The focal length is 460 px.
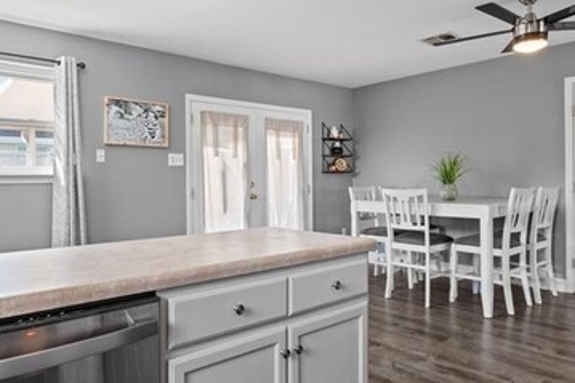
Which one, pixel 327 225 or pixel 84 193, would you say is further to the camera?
pixel 327 225

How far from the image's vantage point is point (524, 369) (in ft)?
9.35

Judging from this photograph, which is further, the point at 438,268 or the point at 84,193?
the point at 438,268

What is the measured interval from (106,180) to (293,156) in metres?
2.57

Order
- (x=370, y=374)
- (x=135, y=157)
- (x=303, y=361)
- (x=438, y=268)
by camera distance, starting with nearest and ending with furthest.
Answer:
(x=303, y=361) → (x=370, y=374) → (x=135, y=157) → (x=438, y=268)

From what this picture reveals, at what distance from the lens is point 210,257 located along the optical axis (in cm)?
151

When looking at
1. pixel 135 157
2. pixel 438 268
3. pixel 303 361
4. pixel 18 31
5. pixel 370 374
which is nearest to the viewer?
pixel 303 361

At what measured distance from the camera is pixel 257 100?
5447 mm

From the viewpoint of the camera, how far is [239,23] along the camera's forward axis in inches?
149

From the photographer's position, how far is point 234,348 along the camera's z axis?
4.61ft

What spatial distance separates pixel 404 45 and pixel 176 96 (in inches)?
91.4

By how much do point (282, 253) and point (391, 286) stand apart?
3176 millimetres

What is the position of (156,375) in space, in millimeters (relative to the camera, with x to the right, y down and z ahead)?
(-362, 503, 1218)

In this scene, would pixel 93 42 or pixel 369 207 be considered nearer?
pixel 93 42

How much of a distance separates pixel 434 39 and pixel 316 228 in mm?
2819

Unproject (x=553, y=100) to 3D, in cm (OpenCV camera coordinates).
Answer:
(263, -91, 485)

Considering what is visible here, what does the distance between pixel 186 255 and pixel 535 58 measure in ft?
15.6

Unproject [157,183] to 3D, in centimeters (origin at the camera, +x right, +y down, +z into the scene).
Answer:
(-130, -8, 444)

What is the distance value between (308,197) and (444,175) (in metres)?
1.87

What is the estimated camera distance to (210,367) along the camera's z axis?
1353 millimetres

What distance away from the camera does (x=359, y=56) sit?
16.3 ft

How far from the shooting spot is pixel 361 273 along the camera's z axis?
73.7 inches

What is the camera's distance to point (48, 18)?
3.47 metres
